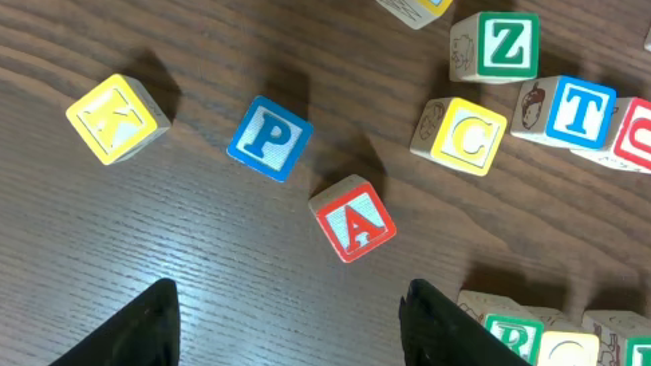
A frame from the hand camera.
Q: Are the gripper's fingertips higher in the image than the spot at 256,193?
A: no
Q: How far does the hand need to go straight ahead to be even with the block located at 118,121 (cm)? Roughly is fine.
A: 11
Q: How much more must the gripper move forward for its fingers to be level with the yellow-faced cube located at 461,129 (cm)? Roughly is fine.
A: 11
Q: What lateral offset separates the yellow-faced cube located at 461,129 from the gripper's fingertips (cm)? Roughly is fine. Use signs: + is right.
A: 8
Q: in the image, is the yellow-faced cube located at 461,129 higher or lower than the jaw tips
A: higher
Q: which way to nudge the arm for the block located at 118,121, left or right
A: left
